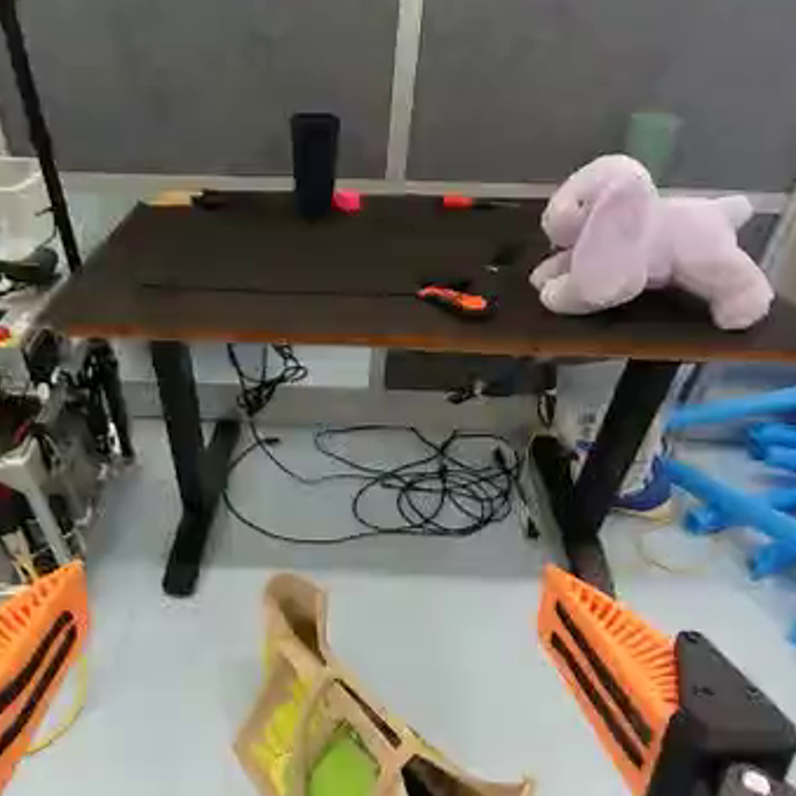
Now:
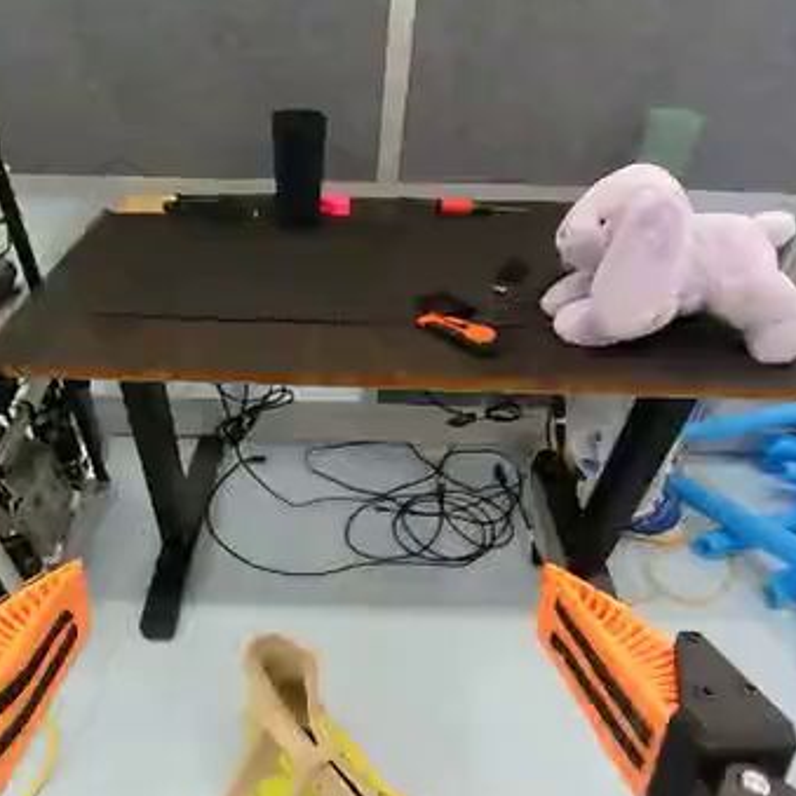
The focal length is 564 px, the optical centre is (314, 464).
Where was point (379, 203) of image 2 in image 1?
[387, 199]
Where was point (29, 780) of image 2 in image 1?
[64, 710]
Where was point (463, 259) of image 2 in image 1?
[462, 245]
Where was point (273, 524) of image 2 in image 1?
[286, 499]
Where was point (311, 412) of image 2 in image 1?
[322, 397]
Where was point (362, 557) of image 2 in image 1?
[370, 528]
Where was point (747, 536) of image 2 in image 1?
[732, 512]
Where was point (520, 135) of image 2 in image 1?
[516, 137]
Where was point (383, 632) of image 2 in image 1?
[388, 594]
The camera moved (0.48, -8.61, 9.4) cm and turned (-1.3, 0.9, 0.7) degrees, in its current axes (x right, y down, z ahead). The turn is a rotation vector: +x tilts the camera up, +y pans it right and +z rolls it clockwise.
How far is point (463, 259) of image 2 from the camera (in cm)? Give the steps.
Match in image 1: (462, 245)
Lens distortion: small
Without the rotation = (462, 245) rotated by (1.3, -0.9, -0.7) degrees = (451, 229)
Disparity in y = 229 − 259 = -30 px
Pixels from centre = 229 − 464 = -235 px
Depth = (focal length × move down − pixels from centre × move ahead) / disparity = (564 × (-8.61) − (-235) × 9.4) / (-30) = (-4856.04 − (-2209)) / (-30) = -2647.04 / (-30) = 88.2 cm
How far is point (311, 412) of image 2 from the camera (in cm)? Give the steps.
Match in image 1: (322, 397)
Lens distortion: small
Without the rotation = (322, 397) rotated by (1.3, -0.9, -0.7) degrees = (312, 384)
Disparity in y = 384 − 412 = -28 px
Pixels from centre = 384 − 464 = -80 px
Depth = (focal length × move down − pixels from centre × move ahead) / disparity = (564 × (-8.61) − (-80) × 9.4) / (-28) = (-4856.04 − (-752)) / (-28) = -4104.04 / (-28) = 146.6 cm
